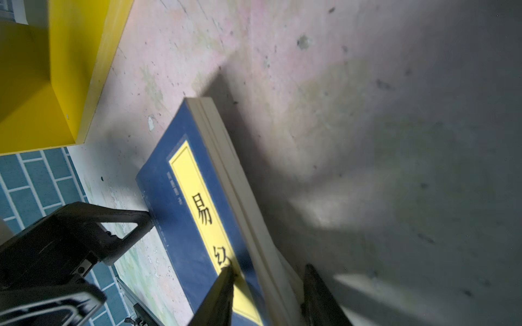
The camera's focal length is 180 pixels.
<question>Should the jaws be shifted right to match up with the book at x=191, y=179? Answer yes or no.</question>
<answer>No</answer>
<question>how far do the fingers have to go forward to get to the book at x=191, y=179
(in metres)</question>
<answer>0.024 m along the approach axis.</answer>
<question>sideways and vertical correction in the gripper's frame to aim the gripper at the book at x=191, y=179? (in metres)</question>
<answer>You'd move 0.037 m left and 0.040 m up.</answer>
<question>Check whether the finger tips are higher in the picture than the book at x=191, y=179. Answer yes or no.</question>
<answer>No.</answer>
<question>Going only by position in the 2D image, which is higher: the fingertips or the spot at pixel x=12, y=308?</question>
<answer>The fingertips are higher in the 2D image.</answer>
